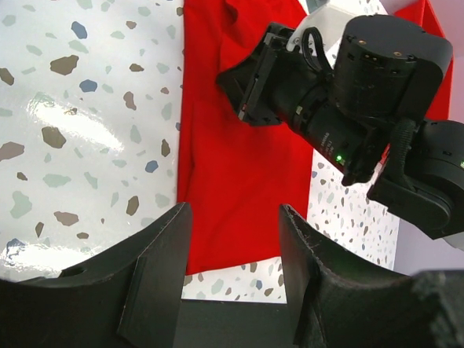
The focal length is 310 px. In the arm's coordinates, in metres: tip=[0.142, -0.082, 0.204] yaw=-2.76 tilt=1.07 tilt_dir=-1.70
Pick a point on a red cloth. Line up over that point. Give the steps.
Red cloth: pixel (239, 170)
Spot straight below the gripper: (101, 191)
Gap right in the image ≈ 0.172 m
Gap up in the image ≈ 0.021 m
Image right, in the arm's axes = (cos(yaw), sin(yaw)) = (cos(-2.76), sin(-2.76)) = (-0.928, -0.372)
Image up, in the arm's axes = (-sin(yaw), cos(yaw)) = (0.372, -0.928)
Move = gap right × image right + gap up × image up = 0.172 × (-0.928, -0.372) + 0.021 × (0.372, -0.928) = (-0.152, -0.083) m
Target = tip + move = (0.142, -0.082) + (-0.152, -0.083) = (-0.010, -0.165) m
Distance to move = √((-0.152)² + (-0.083)²) = 0.173 m
Lined up to begin with (within 0.02 m)? 0.173 ≥ 0.02, so no
